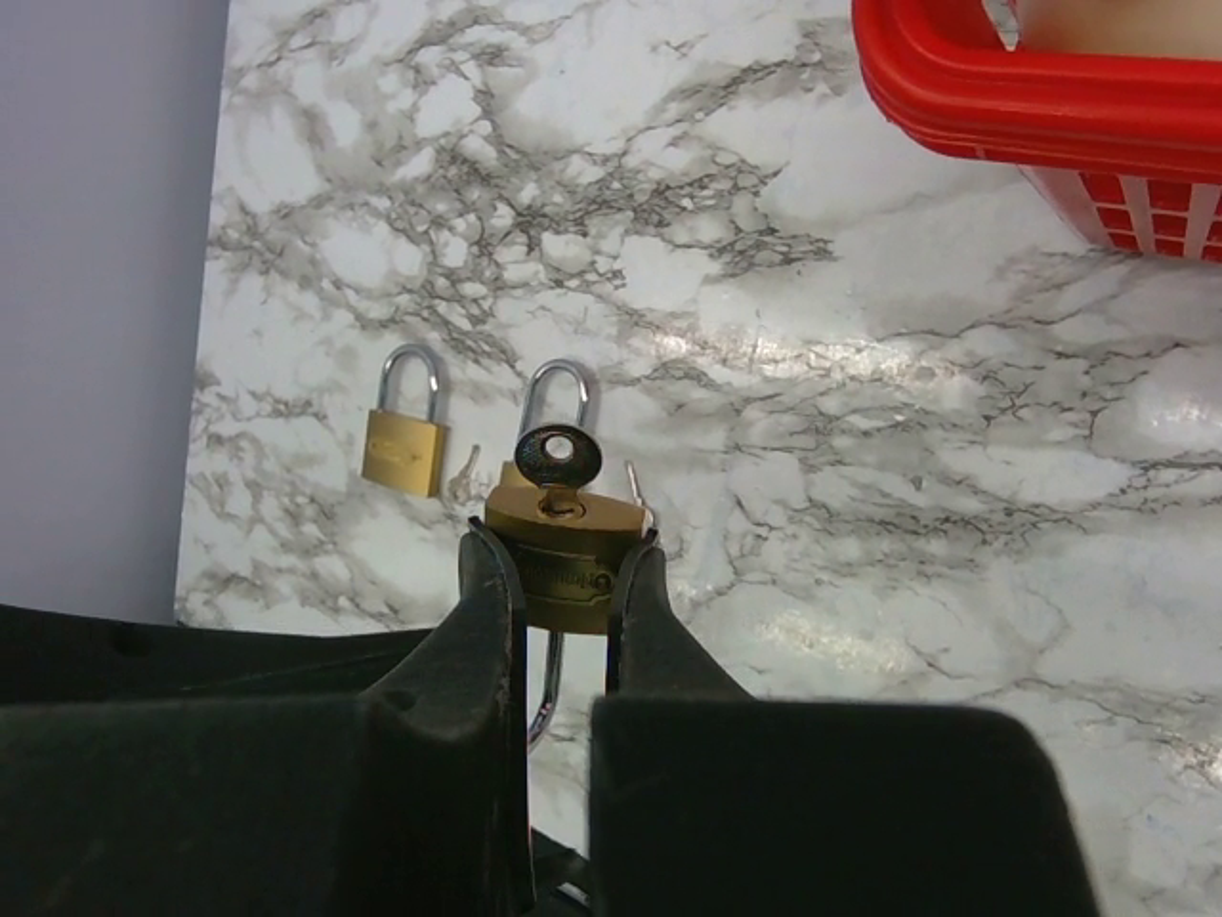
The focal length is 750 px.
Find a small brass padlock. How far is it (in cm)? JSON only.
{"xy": [569, 535], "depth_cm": 13.4}
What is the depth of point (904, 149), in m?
0.355
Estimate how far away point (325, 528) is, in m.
0.579
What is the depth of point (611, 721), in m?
0.034
